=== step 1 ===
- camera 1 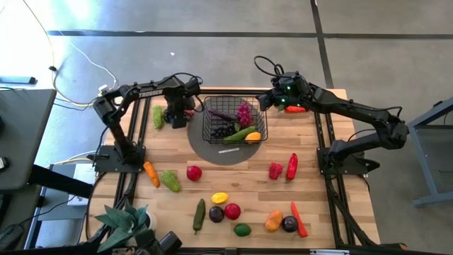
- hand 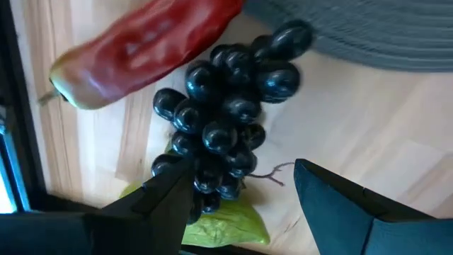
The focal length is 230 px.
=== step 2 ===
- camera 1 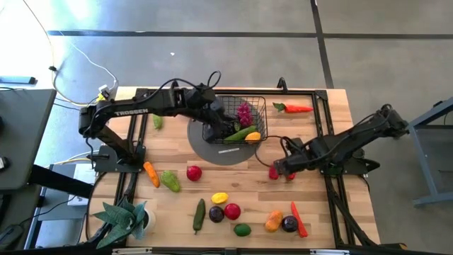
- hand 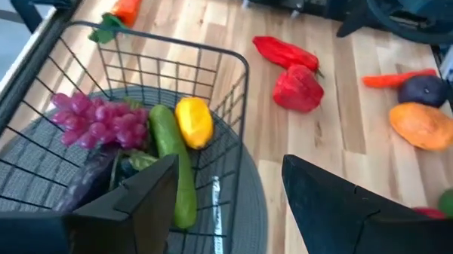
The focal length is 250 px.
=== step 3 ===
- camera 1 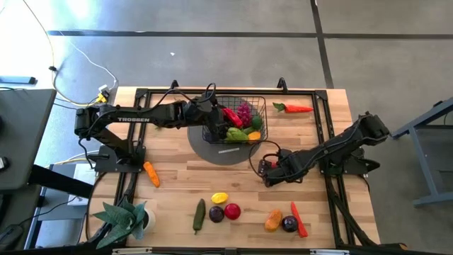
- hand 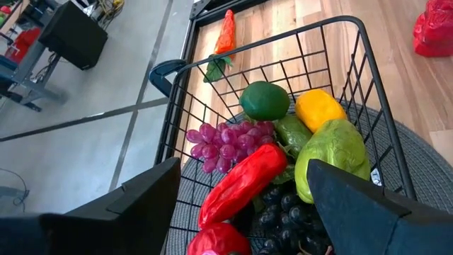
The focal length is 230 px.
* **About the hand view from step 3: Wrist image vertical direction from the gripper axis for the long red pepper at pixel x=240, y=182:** down
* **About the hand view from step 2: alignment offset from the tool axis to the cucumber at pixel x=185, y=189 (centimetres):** left: 4.3 / down: 11.9
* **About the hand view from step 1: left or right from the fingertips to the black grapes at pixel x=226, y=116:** left
